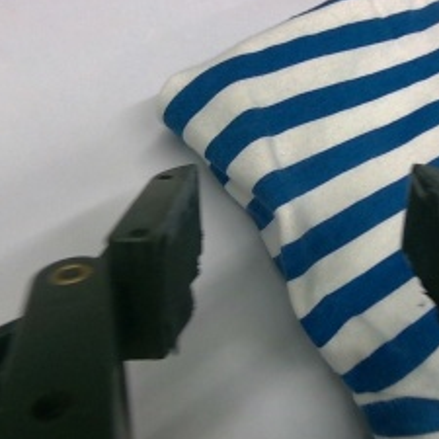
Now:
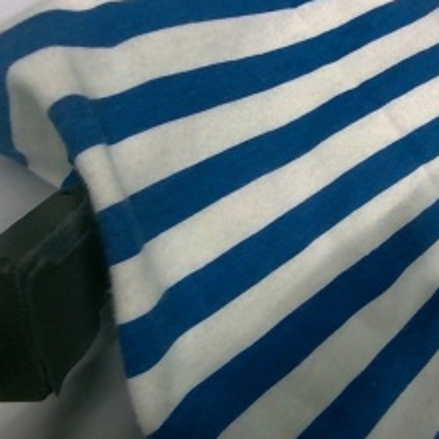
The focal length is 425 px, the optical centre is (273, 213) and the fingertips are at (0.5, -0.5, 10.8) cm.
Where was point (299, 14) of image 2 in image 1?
[399, 44]
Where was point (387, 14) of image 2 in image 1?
out of view
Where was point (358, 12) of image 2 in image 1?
out of view
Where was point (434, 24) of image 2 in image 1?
out of view
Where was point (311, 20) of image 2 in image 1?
[407, 48]
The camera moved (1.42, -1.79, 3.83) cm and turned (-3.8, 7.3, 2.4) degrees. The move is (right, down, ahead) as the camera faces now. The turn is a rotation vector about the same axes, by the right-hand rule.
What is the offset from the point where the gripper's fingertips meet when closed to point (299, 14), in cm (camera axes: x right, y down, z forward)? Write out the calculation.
In image 1: (399, 44)
Lens distortion: small
Without the rotation = (399, 44) rotated by (3.8, -7.3, -2.4) degrees = (337, 12)
Parallax in x = 337 - 299 = 38 px
Pixels from centre = 337 - 273 = 64 px
Depth = (focal length * move right - pixels from centre * move ahead) / parallax = (425 * 1.42 - 64 * 3.83) / 38 = (603.5 - 245.12) / 38 = 358.38 / 38 = 9.4 cm
Right of the camera = (x - centre x) * depth / focal length = (299 - 273) * 9.4 / 425 = 0.6 cm
Down from the camera = (y - centre y) * depth / focal length = (14 - 213) * 9.4 / 425 = -4.4 cm
Offset = (right, down, depth) - fingertips = (0.6, -4.4, 9.4) - (0.5, -0.5, 10.8) = (0.1, -3.9, -1.4) cm
Between the fingers? no
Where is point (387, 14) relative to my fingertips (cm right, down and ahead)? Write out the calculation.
In image 1: out of view, so can't triangulate
Depth ~ 11.9 cm
Right of the camera = (x - centre x) * depth / focal length = (387 - 273) * 11.9 / 425 = 3.2 cm
Down from the camera = (y - centre y) * depth / focal length = (14 - 213) * 11.9 / 425 = -5.6 cm
Offset = (right, down, depth) - fingertips = (3.2, -5.6, 11.9) - (0.5, -0.5, 10.8) = (2.7, -5.1, 1.1) cm
Between the fingers? no
